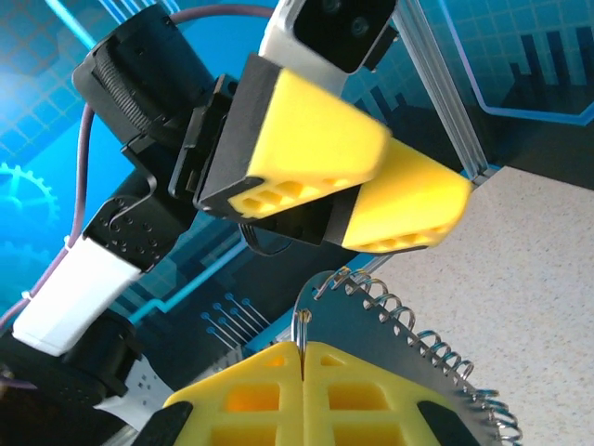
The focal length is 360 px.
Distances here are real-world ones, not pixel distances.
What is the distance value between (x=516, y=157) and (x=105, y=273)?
78.8 centimetres

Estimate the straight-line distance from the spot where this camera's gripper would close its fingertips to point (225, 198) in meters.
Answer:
0.066

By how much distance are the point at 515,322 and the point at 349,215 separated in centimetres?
50.3

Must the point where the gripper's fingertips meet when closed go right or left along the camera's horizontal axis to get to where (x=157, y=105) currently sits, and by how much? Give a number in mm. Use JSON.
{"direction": "left", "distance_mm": 82}

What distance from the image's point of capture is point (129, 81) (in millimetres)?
199

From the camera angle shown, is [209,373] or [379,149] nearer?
[379,149]

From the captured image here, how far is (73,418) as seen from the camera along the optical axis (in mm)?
760

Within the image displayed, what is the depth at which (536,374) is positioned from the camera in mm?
479

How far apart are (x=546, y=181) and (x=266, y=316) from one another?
67.2cm

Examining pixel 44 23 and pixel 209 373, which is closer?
pixel 44 23

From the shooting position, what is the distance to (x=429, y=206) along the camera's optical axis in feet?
0.453

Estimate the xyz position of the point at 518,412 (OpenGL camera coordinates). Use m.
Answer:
(0.283, -0.238, -0.462)

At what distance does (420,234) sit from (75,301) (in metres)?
0.313

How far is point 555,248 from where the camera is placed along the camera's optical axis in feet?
1.945

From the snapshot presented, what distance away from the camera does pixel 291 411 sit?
60mm

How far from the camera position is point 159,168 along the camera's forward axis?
24.7cm

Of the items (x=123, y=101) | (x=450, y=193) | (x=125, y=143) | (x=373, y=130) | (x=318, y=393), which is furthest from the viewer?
(x=125, y=143)

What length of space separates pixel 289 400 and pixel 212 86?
0.670 feet

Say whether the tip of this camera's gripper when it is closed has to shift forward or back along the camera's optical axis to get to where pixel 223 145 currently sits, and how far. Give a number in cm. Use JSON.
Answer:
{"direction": "forward", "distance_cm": 4.5}

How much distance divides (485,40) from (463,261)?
38.9cm

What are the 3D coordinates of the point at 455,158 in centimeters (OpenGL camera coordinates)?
(38.0, 16.6, -87.7)

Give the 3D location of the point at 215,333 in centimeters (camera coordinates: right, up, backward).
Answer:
(-19.9, -25.7, -87.6)

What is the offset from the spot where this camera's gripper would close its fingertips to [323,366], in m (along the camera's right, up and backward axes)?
(0.004, 0.005, 0.017)

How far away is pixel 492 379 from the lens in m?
0.508

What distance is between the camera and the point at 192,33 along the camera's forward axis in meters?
0.633

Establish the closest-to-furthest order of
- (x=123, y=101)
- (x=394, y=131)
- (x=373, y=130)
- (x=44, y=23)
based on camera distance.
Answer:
1. (x=373, y=130)
2. (x=123, y=101)
3. (x=44, y=23)
4. (x=394, y=131)

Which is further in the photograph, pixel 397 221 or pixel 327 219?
pixel 327 219
